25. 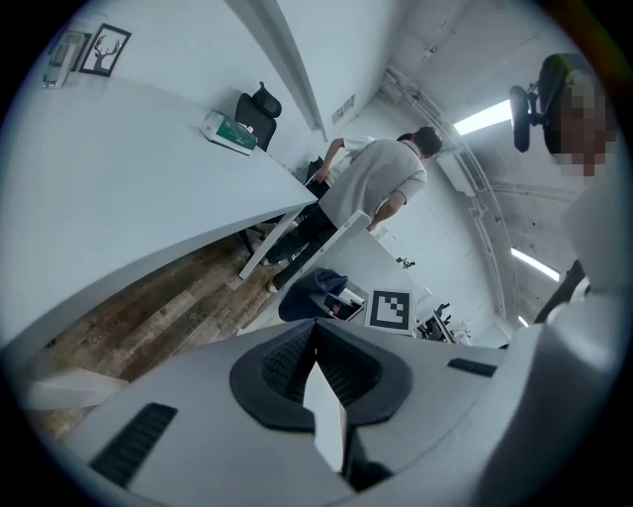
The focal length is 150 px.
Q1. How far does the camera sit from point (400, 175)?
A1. around 70.4 cm

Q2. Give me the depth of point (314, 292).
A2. around 26.6 cm

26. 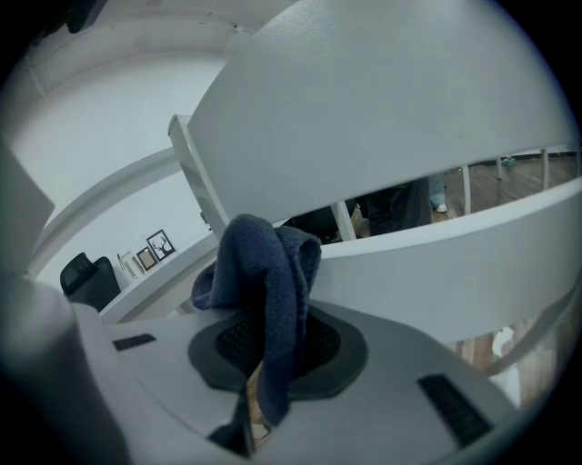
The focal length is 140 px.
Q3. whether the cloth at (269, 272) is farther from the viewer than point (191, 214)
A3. no

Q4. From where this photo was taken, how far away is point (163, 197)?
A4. around 84.2 cm

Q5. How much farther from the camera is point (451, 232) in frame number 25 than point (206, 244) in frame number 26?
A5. 252.7 cm

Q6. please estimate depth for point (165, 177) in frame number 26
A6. around 84.5 cm

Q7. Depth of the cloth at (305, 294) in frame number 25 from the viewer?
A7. around 27.6 cm

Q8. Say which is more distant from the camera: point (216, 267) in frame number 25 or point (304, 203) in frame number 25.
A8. point (216, 267) in frame number 25

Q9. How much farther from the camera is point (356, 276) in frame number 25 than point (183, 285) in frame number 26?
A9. 11.6 cm

